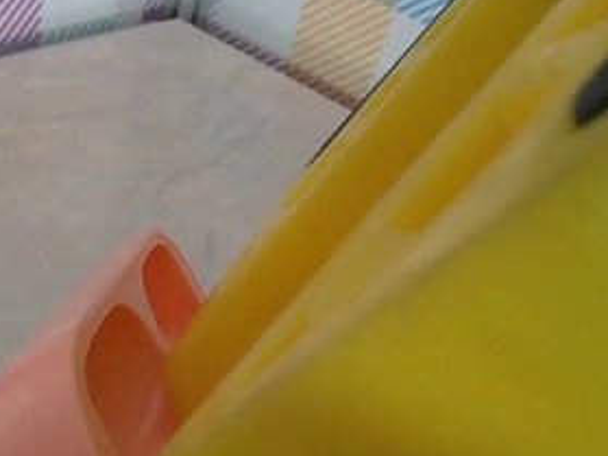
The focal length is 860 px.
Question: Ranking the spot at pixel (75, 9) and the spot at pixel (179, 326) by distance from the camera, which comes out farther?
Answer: spot at pixel (75, 9)

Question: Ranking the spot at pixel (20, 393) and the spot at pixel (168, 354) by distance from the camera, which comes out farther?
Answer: spot at pixel (168, 354)

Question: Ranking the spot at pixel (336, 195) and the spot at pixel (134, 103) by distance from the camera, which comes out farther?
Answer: spot at pixel (134, 103)

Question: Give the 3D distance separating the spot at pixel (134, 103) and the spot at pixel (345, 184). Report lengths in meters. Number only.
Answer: 0.579

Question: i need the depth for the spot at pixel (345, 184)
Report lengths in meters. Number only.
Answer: 0.081

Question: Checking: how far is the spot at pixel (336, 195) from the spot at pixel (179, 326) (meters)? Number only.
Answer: 0.036

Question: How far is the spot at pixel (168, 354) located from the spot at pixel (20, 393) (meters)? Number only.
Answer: 0.023

